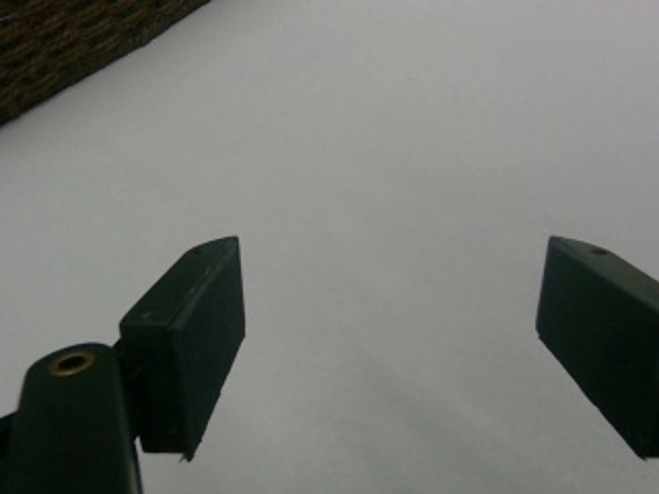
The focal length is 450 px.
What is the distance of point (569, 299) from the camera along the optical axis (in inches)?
3.48

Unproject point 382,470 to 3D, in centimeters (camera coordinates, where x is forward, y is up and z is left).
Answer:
(15.0, -7.6, -1.8)

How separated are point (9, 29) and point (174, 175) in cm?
14.4

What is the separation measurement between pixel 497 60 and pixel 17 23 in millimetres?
291

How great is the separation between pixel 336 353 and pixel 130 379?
0.385 feet

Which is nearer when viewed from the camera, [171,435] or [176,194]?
[171,435]

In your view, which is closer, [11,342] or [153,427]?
[153,427]

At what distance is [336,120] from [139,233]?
0.122m

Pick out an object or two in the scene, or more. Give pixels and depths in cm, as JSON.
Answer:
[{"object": "white tabletop", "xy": [377, 101], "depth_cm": 25.8}]

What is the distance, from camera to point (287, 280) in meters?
0.200

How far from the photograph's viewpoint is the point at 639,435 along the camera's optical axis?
71 millimetres

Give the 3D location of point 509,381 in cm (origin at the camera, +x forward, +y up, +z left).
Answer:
(15.9, -4.9, -6.5)

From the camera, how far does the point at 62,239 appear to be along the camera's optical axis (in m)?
0.238

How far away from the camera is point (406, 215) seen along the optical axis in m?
0.209

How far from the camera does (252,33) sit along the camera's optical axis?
0.321 m

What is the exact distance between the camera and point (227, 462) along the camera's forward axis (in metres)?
0.161

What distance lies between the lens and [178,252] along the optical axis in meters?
0.220

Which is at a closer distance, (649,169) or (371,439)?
(371,439)
